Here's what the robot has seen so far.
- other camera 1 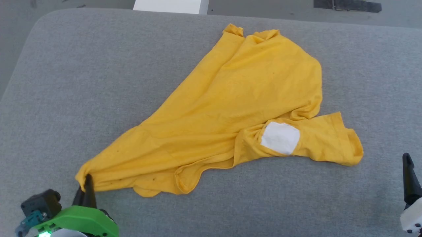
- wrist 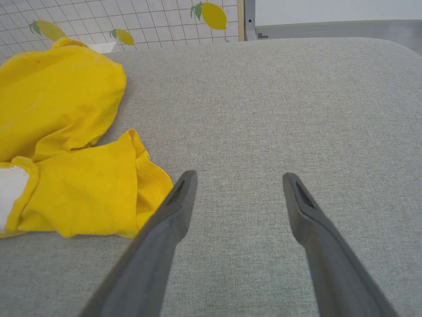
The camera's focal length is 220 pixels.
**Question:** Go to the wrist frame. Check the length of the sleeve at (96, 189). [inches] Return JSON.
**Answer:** {"value_in": 4.6}

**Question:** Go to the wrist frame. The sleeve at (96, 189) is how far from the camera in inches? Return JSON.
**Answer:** {"value_in": 6.5}

